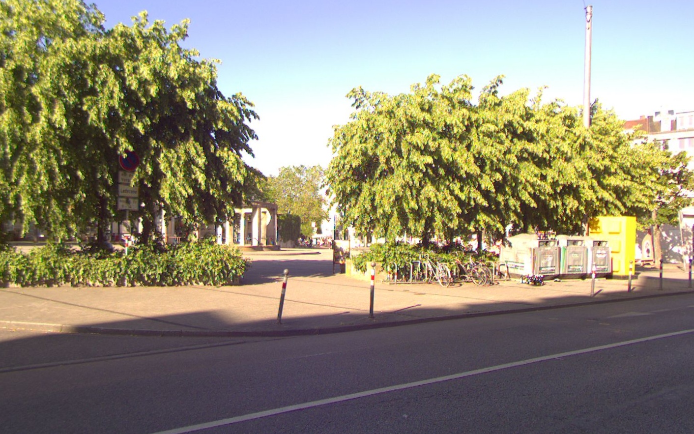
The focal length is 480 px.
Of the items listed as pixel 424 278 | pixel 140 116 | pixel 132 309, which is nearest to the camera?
pixel 132 309

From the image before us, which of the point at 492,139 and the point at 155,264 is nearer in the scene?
the point at 155,264

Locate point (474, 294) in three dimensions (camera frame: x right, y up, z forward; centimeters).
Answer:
(335, -197, 1314)

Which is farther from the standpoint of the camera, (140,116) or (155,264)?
(155,264)

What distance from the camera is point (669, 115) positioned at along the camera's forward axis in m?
76.7

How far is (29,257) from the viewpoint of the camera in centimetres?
1214

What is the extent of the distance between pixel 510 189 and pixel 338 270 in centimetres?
704

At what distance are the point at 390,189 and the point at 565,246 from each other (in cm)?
736

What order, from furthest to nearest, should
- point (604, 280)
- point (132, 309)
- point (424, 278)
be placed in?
point (604, 280)
point (424, 278)
point (132, 309)

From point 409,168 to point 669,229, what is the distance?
107 feet

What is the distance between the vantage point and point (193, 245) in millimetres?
14135

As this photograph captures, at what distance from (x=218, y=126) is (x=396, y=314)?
829 cm

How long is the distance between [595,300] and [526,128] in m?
7.52

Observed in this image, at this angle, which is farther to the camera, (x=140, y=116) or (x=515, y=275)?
(x=515, y=275)

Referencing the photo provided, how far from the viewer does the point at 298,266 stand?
64.2ft

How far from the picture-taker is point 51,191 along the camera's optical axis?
12.0 metres

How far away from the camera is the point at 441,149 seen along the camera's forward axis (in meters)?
15.9

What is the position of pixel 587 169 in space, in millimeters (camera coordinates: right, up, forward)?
(9617, 1837, 20467)

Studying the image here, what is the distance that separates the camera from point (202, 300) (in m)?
10.5

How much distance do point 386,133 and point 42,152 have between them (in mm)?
9759

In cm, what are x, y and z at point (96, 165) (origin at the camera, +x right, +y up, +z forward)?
(-650, 128, 1208)

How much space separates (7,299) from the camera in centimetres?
964

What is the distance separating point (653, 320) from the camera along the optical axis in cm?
962
